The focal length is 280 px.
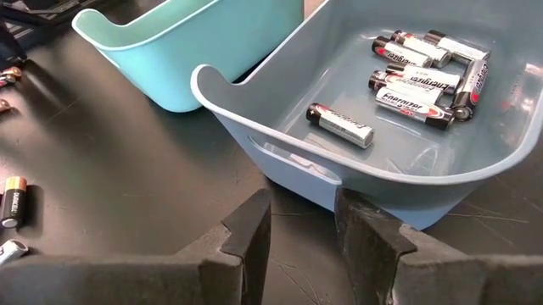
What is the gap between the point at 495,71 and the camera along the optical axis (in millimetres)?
186

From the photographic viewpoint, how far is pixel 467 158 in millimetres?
157

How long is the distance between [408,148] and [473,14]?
115 millimetres

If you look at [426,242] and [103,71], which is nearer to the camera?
[426,242]

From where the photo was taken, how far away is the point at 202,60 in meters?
0.216

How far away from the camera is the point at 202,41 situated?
0.207m

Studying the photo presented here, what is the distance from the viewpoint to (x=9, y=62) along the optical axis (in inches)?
16.03

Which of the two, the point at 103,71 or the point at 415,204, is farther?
the point at 103,71

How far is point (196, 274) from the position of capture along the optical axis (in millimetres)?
37

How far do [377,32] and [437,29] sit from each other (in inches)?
1.79

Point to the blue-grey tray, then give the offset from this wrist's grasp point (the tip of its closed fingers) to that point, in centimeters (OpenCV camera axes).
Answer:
[417, 80], offset (9.1, -7.0, 8.2)

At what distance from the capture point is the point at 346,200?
3.57 inches

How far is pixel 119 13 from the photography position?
471 millimetres

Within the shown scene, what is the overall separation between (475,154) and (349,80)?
0.337ft

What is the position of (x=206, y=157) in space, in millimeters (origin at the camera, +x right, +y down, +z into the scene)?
(-51, 2, 212)

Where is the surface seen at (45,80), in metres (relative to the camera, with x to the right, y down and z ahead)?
(-0.305, -0.098, 0.364)

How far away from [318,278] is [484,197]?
10.0cm

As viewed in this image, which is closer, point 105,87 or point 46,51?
point 105,87
